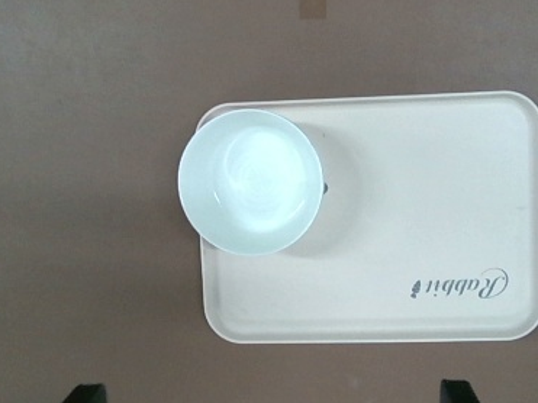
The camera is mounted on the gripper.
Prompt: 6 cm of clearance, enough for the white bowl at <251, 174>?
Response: No

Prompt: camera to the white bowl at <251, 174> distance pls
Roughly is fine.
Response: ~49 cm

